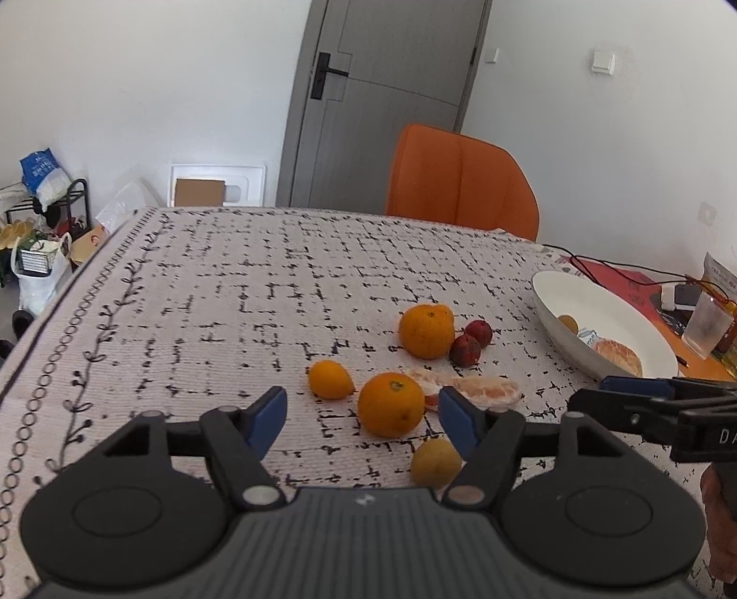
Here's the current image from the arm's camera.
1. So is the peeled segment seen at x=486, y=389 further from the camera than 50 centimetres, would you say? Return a boolean.
false
2. How far is pixel x=377, y=204 from where the picture was taken? In cm, please. Number only.
178.4
3. Can you tell how far the small yellowish fruit seen at x=433, y=461 is from the camera? In cm, please. Number only.
16.3
4. Which has the larger depth value, pixel x=630, y=292 or the plate seen at x=603, y=296?
pixel x=630, y=292
5. please estimate depth for pixel x=288, y=68
In cm, please. Number only.
130.9
6. Estimate the camera's range to pixel x=263, y=349. In cm, please. Number only.
22.8
